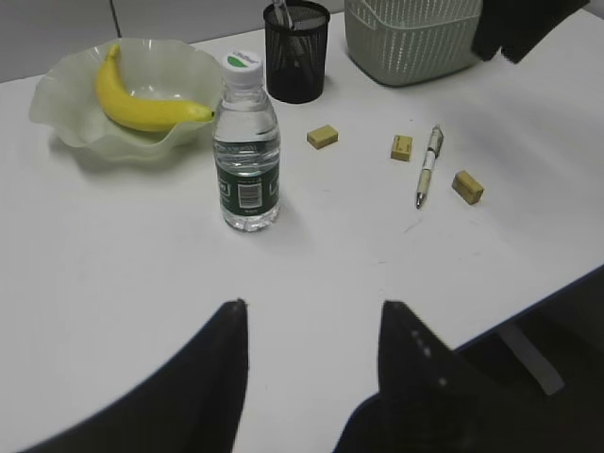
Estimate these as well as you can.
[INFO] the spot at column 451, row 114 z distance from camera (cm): 60
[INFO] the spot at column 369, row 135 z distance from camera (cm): 56
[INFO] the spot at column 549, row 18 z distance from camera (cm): 36
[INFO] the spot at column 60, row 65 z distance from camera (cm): 54
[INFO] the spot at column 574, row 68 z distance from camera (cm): 68
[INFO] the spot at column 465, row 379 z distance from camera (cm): 8
